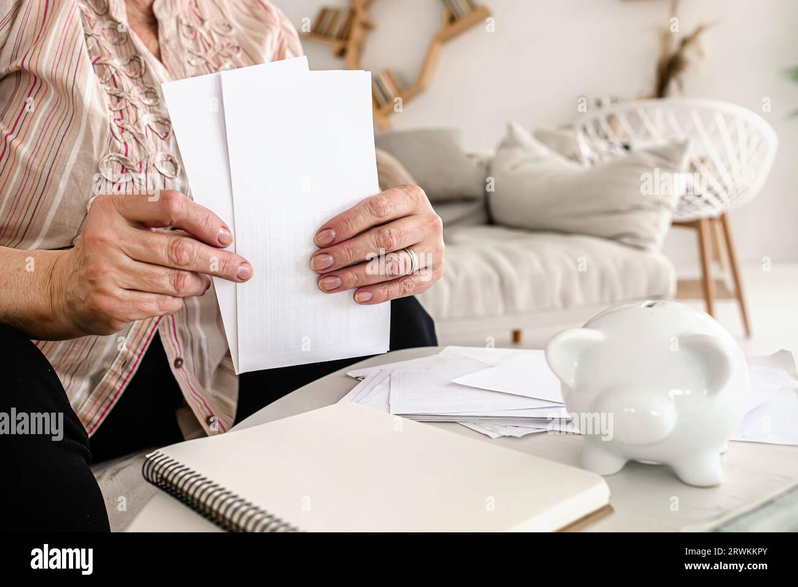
**Would you mind estimating how wide the white ceramic piggy bank is (millimetres)? A rough figure will do. Leave out the unit.**
135

**Find the depth of the spiral notebook. I need it in millimetres. A rough figure will do. Leave out the unit.**
686

**How long is the folded paper document at (282, 201) (millimetres)? A rough figure will do. Leave out the unit.**
245

**If you measured the spiral notebook with a tape, what would you get along its longest side (millimetres)? A rough figure will do. Leave out the unit.**
295

